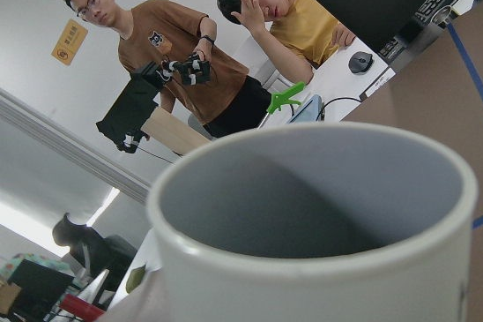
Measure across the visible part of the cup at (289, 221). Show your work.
True size ≈ 7.6 cm
Edge pixels: (152, 221), (470, 221)
Size in pixels = 470 - 152 = 318 px
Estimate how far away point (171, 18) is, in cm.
195.8
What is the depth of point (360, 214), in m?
0.151
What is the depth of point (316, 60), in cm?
159.2
